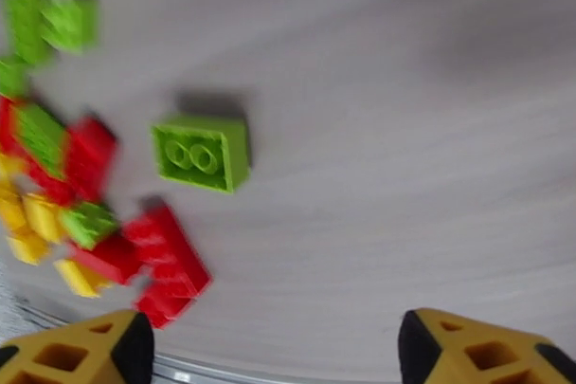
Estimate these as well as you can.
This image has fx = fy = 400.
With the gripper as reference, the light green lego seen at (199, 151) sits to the left.
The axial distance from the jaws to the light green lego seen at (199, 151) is 4 inches.
